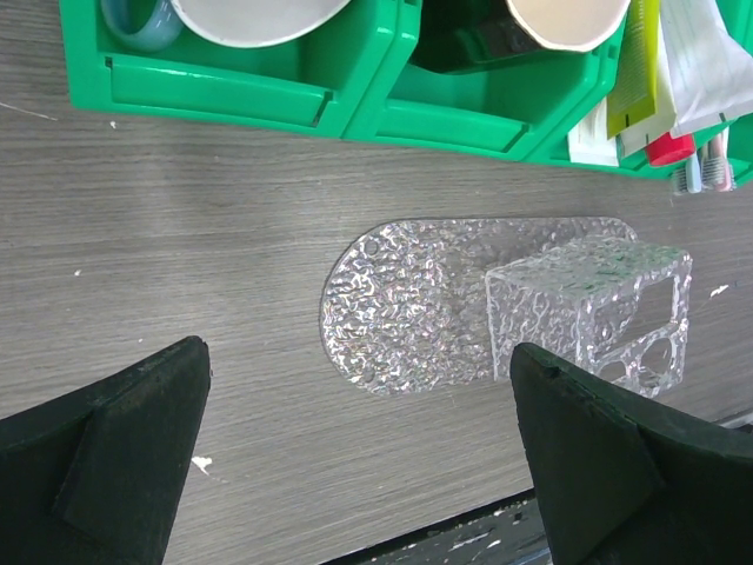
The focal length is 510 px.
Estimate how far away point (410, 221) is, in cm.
32.1
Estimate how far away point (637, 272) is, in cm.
28.7
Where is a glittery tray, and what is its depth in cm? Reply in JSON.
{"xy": [406, 340], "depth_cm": 34.0}
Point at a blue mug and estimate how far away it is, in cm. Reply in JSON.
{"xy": [153, 38], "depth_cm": 20.9}
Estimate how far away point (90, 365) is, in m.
0.26
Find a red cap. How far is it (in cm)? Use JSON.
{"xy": [670, 150], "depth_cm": 31.5}
